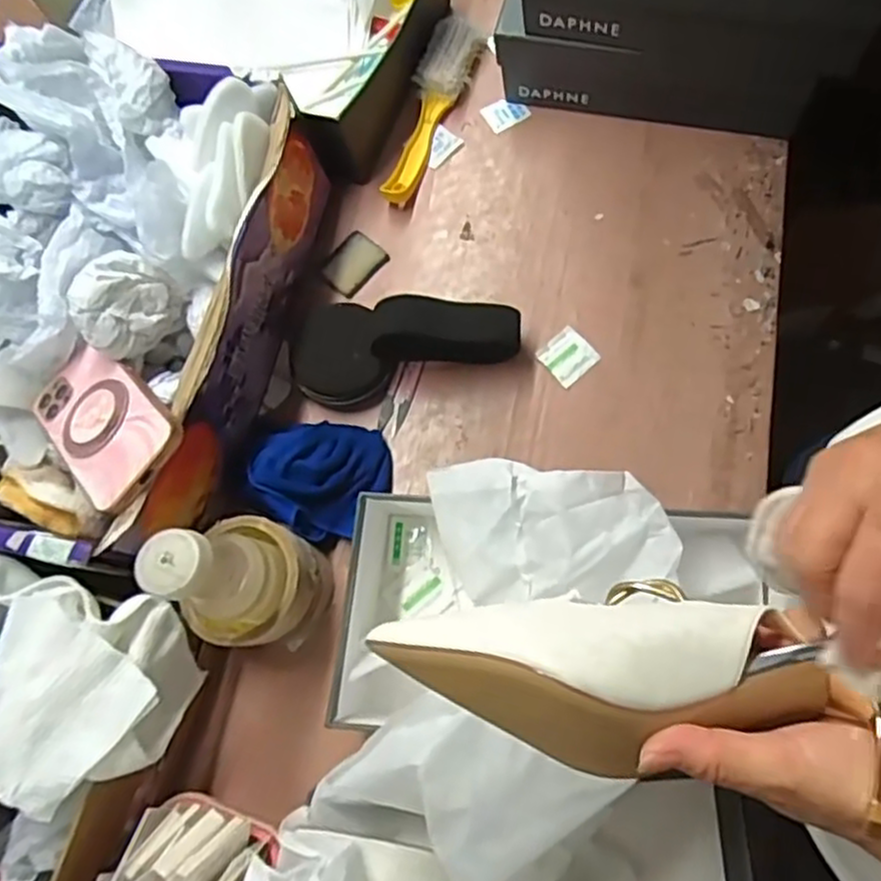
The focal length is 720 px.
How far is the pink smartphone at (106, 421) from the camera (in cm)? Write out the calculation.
Edge pixels: (48, 385), (150, 474)
Real span parallel to the image plane ≈ 9.6 cm
Span in pixels = √((150 − 48)² + (474 − 385)²) = 135 px
Depth = focal length × real span / span in pixels = 720 × 9.6 / 135 = 51.2 cm
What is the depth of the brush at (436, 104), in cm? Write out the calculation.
Edge pixels: (469, 21), (385, 200)
Real span parallel to the image plane ≈ 20.4 cm
Span in pixels = √((469 − 385)² + (200 − 21)²) = 198 px
Depth = focal length × real span / span in pixels = 720 × 20.4 / 198 = 74.2 cm
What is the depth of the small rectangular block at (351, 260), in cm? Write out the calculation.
Edge pixels: (375, 241), (329, 288)
Real span parallel to the image plane ≈ 6.4 cm
Span in pixels = √((375 − 329)² + (288 − 241)²) = 66 px
Depth = focal length × real span / span in pixels = 720 × 6.4 / 66 = 69.8 cm
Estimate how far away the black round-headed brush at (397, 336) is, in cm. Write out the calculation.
Edge pixels: (291, 365), (521, 334)
Real span parallel to the image plane ≈ 20.1 cm
Span in pixels = √((521 − 291)² + (365 − 334)²) = 232 px
Depth = focal length × real span / span in pixels = 720 × 20.1 / 232 = 62.4 cm
